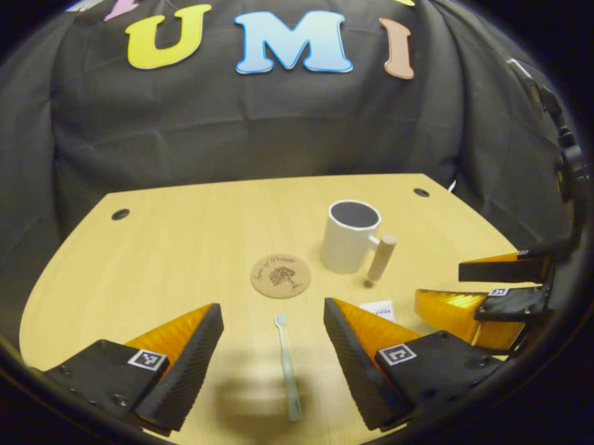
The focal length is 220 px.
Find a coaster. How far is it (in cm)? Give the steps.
Pixel: (279, 272)
Endpoints: (250, 276), (310, 276)
Size in the image = 310 − 250 = 60 px
Physical size ≈ 9.4 cm
Distance = focal length × physical size ÷ size in the image = 220 × 9.4 ÷ 60 = 34.5 cm
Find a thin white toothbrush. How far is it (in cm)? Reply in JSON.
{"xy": [279, 324], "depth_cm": 25.0}
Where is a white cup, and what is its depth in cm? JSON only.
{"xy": [354, 220], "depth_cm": 31.6}
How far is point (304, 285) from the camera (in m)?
0.308
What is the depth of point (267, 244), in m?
0.391
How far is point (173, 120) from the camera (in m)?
0.601
